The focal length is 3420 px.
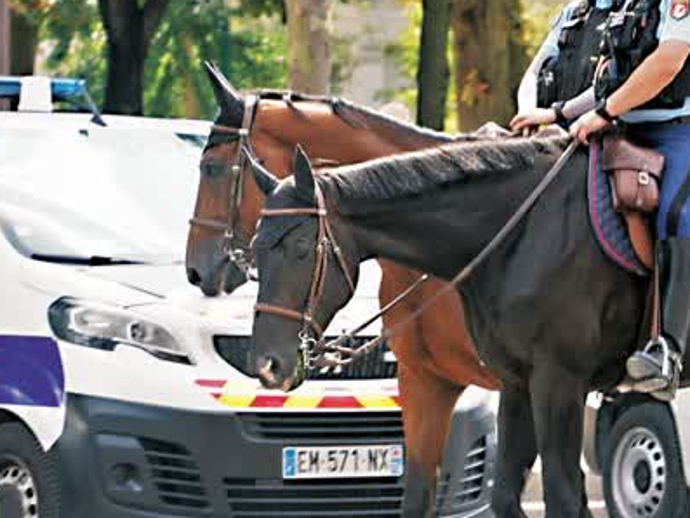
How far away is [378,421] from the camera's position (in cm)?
1290

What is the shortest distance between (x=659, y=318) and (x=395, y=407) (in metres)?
2.05

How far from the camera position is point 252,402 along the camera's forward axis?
12633 mm

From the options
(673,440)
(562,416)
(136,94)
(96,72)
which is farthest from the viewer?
(96,72)

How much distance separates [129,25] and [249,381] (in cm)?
2206

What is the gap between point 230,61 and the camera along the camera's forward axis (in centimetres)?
5444

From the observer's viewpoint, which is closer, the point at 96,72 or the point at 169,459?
the point at 169,459

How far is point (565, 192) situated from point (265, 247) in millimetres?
1057

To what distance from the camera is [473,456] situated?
43.9 feet

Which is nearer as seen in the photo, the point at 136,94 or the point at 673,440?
the point at 673,440

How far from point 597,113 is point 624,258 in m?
0.48

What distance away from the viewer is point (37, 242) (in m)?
13.2

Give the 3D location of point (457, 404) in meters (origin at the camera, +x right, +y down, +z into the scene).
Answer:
(0.43, 0.55, 13.06)

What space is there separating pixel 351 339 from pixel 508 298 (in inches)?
74.3

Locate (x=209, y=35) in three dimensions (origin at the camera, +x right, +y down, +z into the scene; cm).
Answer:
(-206, -340, 5220)

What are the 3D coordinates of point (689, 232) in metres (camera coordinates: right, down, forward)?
(1.12, -0.09, 11.14)

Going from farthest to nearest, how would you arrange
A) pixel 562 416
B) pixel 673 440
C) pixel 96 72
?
1. pixel 96 72
2. pixel 673 440
3. pixel 562 416

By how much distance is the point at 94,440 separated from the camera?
1260 cm

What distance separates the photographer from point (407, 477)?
11.6m

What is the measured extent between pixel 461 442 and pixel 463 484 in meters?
0.18

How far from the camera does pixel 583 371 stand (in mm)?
11032

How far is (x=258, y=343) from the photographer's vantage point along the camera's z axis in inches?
423

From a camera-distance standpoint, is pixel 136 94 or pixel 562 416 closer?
pixel 562 416
